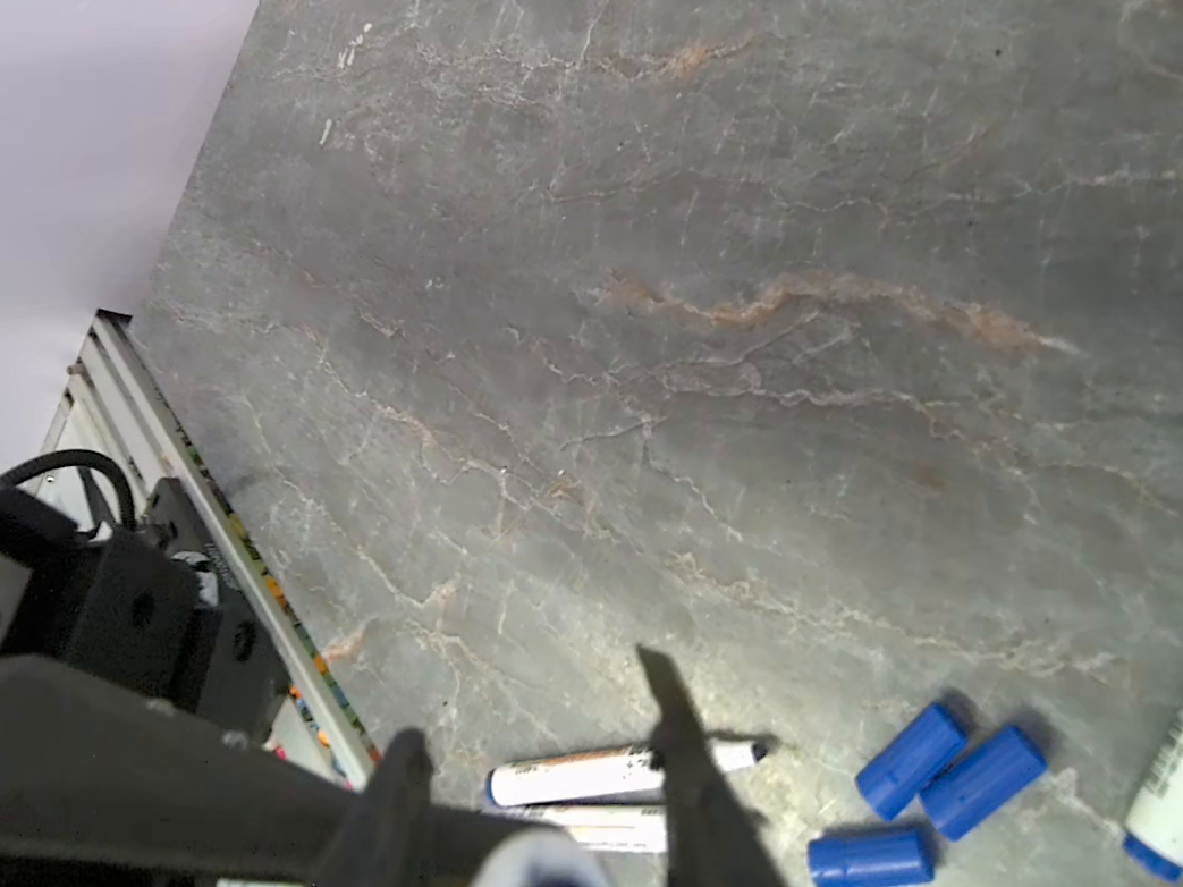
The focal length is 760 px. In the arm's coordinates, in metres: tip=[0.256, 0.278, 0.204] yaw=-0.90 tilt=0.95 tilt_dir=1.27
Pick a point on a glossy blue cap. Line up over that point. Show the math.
Glossy blue cap: at (861, 859)
Going straight down, the gripper lands at: (919, 641)
Error right in the picture ~ -0.022 m
Error up in the picture ~ -0.058 m
Picture right, in the arm's axes = (cos(yaw), sin(yaw)) = (cos(-0.90), sin(-0.90)) = (0.622, -0.783)
Picture up, in the arm's axes = (-sin(yaw), cos(yaw)) = (0.783, 0.622)
Move = error right * picture right + error up * picture up = -0.022 * (0.622, -0.783) + (-0.058) * (0.783, 0.622) = (-0.059, -0.019) m
Goal = tip + move = (0.256, 0.278) + (-0.059, -0.019) = (0.197, 0.259) m
Length of the move = sqrt((-0.059)**2 + (-0.019)**2) = 0.062 m
Already lined up (within 0.02 m)? 0.062 >= 0.02, so no
